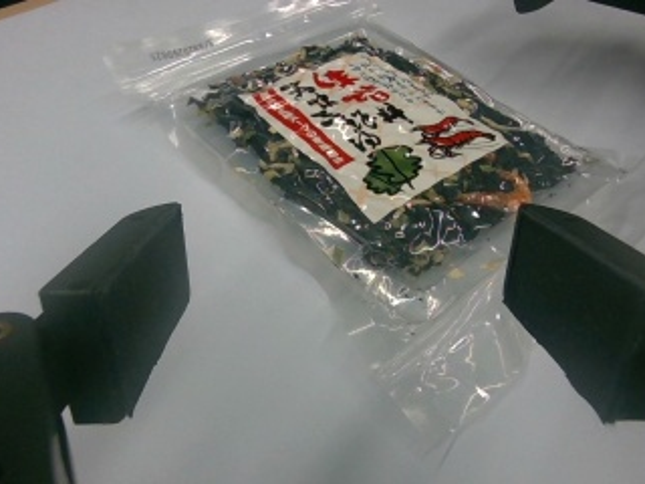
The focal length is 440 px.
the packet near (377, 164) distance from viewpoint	0.217 m
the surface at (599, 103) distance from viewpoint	0.291 m
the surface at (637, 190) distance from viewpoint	0.234 m
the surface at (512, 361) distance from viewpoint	0.170 m
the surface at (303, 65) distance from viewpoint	0.277 m
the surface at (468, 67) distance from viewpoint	0.313 m
